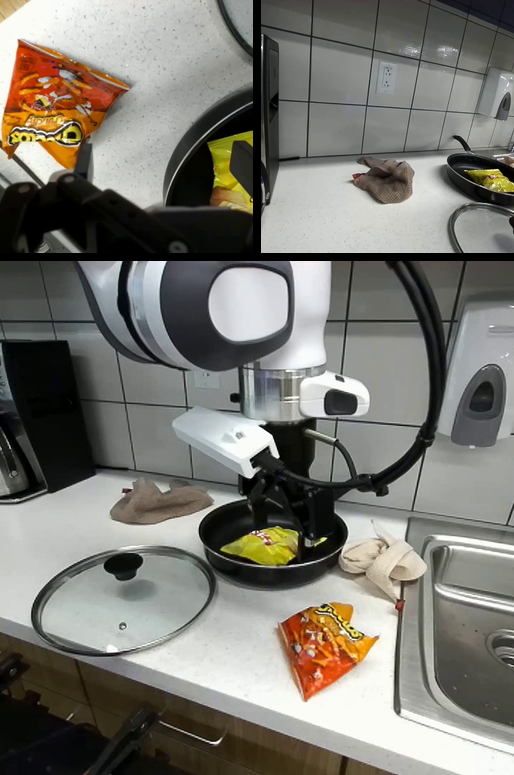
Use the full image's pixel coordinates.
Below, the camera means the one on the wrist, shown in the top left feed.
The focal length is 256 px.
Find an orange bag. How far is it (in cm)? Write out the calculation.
Pixel: (59, 108)
Opposite edges: (7, 97), (105, 117)
Span in the image = √((105 − 7)² + (117 − 97)²) = 100 px
Actual span ≈ 9.6 cm
Depth = focal length × actual span / span in the image = 256 × 9.6 / 100 = 24.6 cm
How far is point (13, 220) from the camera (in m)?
0.087
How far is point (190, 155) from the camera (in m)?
0.258
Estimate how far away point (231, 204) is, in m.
0.301
